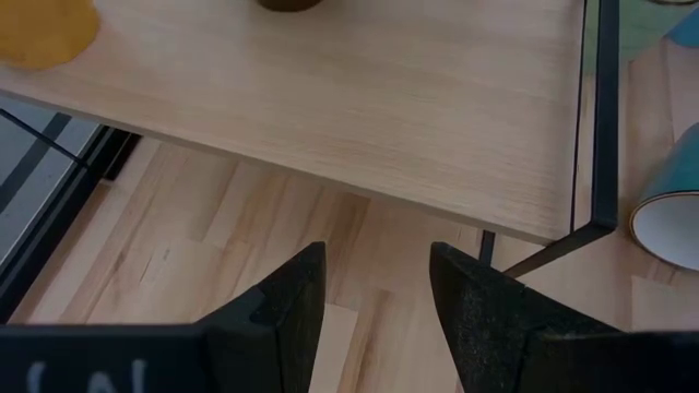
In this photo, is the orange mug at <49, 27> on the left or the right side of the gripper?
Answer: left
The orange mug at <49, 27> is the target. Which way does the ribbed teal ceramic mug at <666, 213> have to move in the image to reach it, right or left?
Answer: left
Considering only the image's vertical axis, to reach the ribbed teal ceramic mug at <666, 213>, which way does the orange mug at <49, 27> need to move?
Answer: down
